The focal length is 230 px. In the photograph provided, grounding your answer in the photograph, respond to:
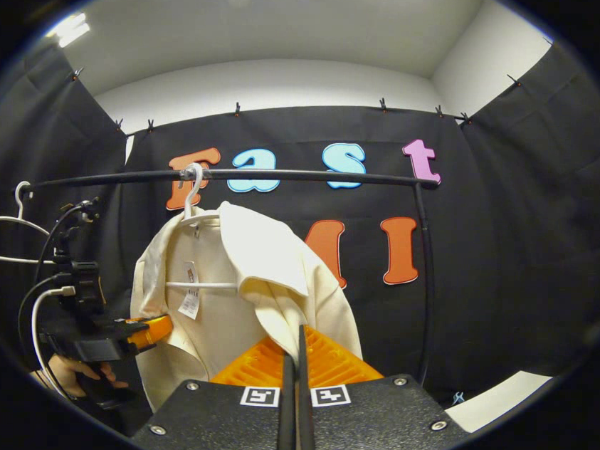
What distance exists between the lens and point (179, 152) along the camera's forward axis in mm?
1102

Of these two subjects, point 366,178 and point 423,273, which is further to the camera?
point 423,273

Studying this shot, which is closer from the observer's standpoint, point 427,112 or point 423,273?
point 423,273

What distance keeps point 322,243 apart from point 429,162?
2.522ft

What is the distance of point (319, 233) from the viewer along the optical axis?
94.7 centimetres

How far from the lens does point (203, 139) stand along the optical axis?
1122 mm

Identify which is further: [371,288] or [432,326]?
[371,288]

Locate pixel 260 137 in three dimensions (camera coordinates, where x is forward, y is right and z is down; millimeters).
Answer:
(1114, -208, -525)

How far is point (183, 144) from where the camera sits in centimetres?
111.4

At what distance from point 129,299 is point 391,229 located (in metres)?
1.35

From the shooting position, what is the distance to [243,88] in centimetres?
142.3

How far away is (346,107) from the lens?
1.15 meters

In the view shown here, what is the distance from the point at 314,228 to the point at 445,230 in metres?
0.65

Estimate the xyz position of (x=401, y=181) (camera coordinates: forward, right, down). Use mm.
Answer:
(442, 216, -103)

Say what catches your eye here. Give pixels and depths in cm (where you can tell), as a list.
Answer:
- black metal rail (300, 176): 38.9 cm
- cream fabric shirt (229, 291)
- empty white wire hanger (1, 238)

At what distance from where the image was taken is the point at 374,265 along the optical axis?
90.8cm

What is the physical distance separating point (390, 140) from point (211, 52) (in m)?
1.91

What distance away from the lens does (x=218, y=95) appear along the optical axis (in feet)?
4.50
